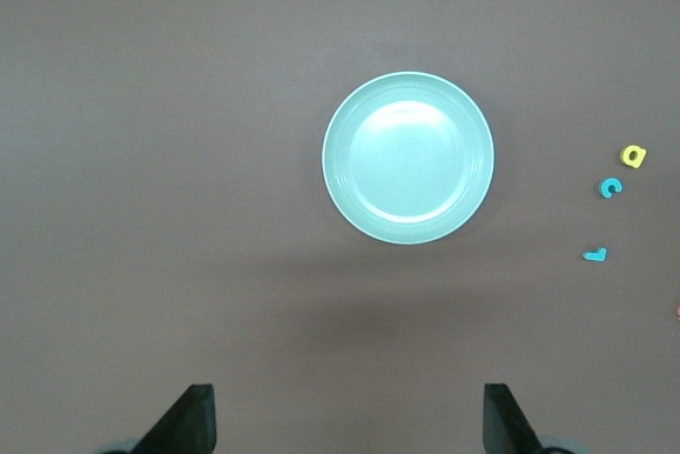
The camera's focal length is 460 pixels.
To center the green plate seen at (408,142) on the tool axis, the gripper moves 4cm to the right and 12cm up.
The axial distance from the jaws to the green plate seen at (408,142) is 39cm.
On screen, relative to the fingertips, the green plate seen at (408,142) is higher.
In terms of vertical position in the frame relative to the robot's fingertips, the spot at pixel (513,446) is further down.
